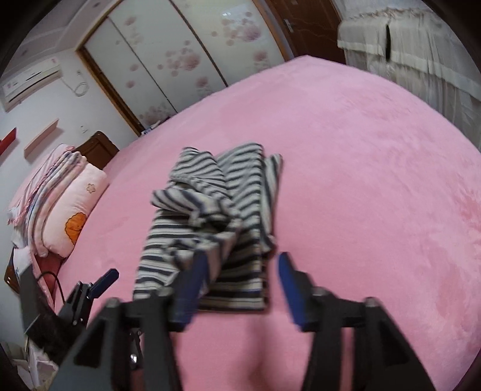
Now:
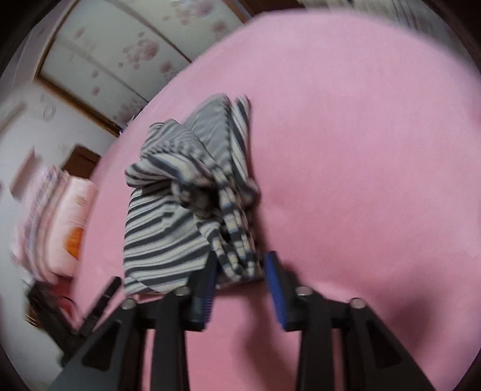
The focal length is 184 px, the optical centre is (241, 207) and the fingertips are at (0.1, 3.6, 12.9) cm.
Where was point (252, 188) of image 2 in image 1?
[271, 242]
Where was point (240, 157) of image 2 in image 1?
[269, 214]
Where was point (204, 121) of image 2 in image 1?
[239, 167]
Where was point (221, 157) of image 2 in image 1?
[247, 209]
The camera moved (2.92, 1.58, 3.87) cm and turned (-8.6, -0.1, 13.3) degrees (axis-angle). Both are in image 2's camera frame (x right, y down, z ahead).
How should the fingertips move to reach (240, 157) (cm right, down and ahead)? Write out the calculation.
Match in image 1: (269, 214)
Lens distortion: small
With the camera's turn undone = (269, 214) rotated by (8.6, 0.1, -13.3) degrees = (267, 180)
Parallax in x = 267 - 240 = 27 px
Pixels from centre = 267 - 241 = 26 px
Depth = (focal length × move right - pixels from centre × move ahead) / parallax = (184 × 2.92 - 26 × 3.87) / 27 = (537.28 - 100.62) / 27 = 436.66 / 27 = 16.2 cm
Right of the camera = (x - centre x) × depth / focal length = (240 - 241) × 16.2 / 184 = -0.1 cm
Down from the camera = (y - centre y) × depth / focal length = (157 - 207) × 16.2 / 184 = -4.4 cm
From the fingertips = (right, down, depth) - fingertips = (-0.1, -4.4, 16.2) - (0.1, 3.6, 12.9) = (-0.2, -8.0, 3.3) cm
Would closing now pinch that exact spot? no
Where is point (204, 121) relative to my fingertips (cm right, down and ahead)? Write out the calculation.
Match in image 1: (239, 167)
Lens distortion: too large to triangulate
Depth ≈ 22.5 cm
Right of the camera ≈ -4.9 cm
Down from the camera ≈ -11.6 cm
From the fingertips = (right, down, depth) - fingertips = (-4.9, -11.6, 22.5) - (0.1, 3.6, 12.9) = (-5.0, -15.2, 9.6) cm
Would closing now pinch that exact spot? no
